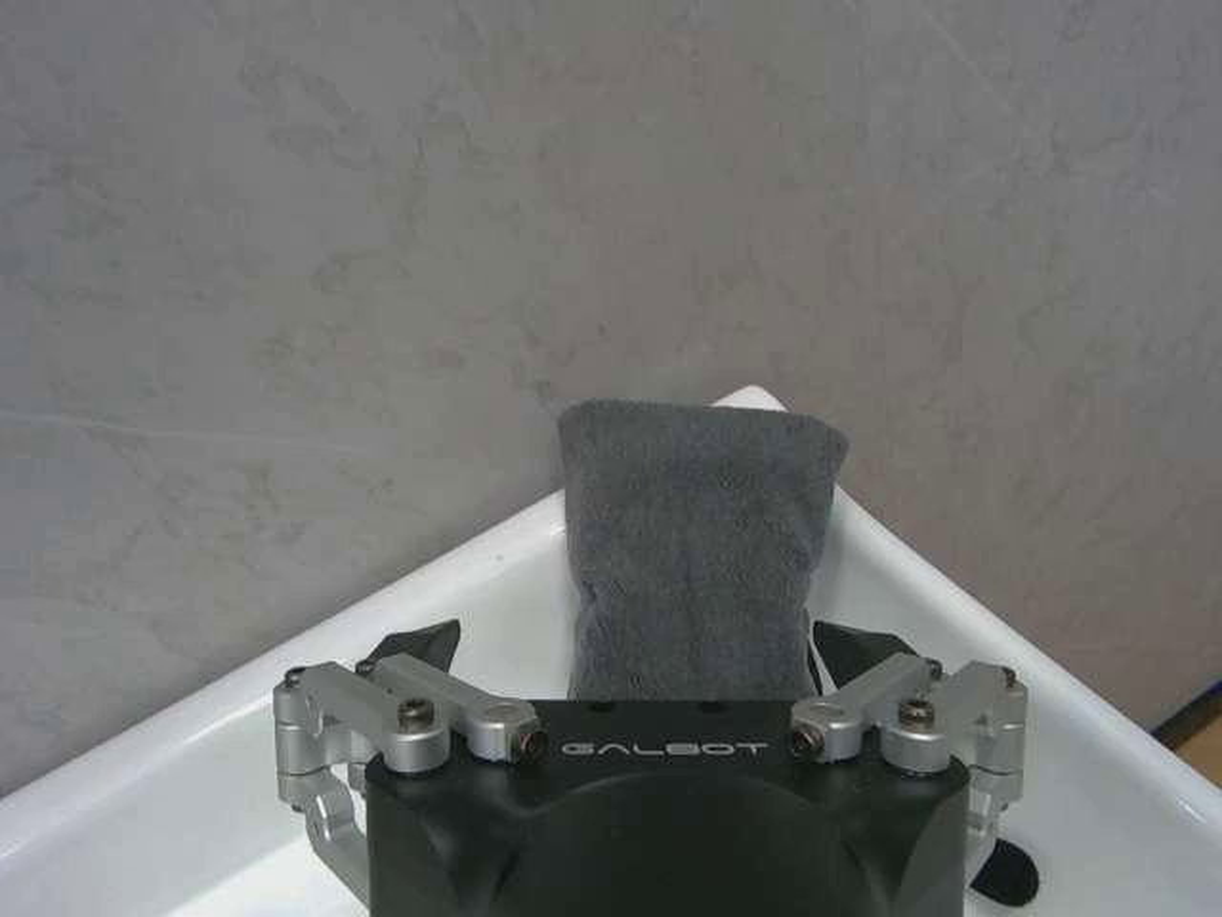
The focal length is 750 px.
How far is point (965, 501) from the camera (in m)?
0.443
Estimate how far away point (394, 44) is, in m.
0.202
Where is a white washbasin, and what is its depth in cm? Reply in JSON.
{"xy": [167, 820], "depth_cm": 26.2}
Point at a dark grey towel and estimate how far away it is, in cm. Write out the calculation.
Location: (697, 507)
Edge pixels: (569, 550), (820, 550)
Size in pixels = 820 - 569 = 251 px
Actual size ~ 8.1 cm
Depth = focal length * actual size / size in pixels = 750 * 8.1 / 251 = 24.2 cm
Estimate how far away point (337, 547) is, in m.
0.270
